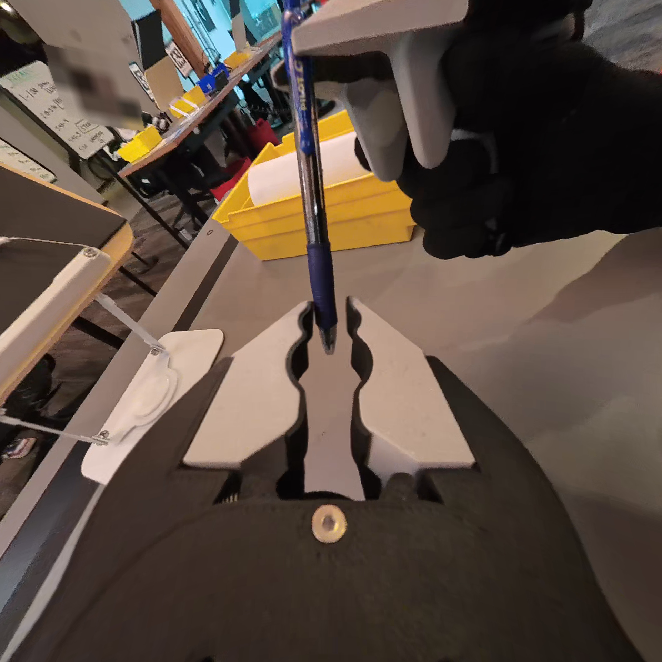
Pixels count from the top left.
Estimate the distance from the camera to pixel <651, 622>.
=> Around 13.4 cm
Estimate the distance from the camera to pixel <501, 131>.
=> Around 14.1 cm
How far off is pixel <287, 203> from whoever took this picture?
=> Around 34.6 cm
Quick one: depth of pixel <549, 100>?
=> Around 12.4 cm
Which is closer: pixel <221, 187>, pixel <630, 525>?
=> Pixel <630, 525>
Tell me if pixel <632, 299> is beyond 9.6 cm from the camera. Yes or no?
=> Yes
